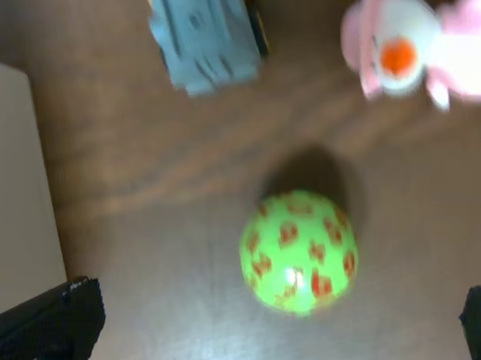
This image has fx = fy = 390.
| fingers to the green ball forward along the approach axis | 3.1 in. |
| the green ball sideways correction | Right 0.4 in. |
